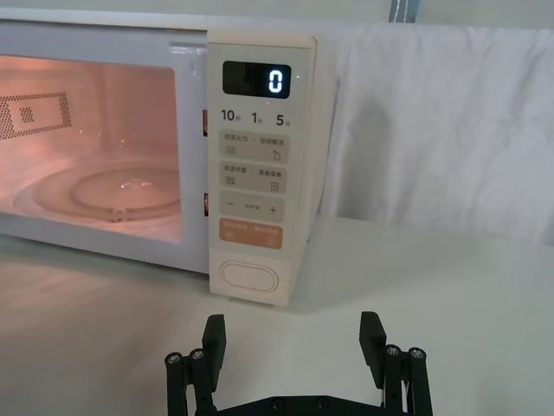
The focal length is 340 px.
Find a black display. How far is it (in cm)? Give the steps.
Location: (245, 78)
Endpoints: (223, 77), (290, 82)
Size in pixels = sqrt((290 - 223)^2 + (82 - 77)^2) = 67 px
Physical size ≈ 5.1 cm
Distance = focal length * physical size / size in pixels = 340 * 5.1 / 67 = 25.9 cm
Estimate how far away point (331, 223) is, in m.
0.54
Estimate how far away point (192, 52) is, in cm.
25.5
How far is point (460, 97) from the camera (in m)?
0.54
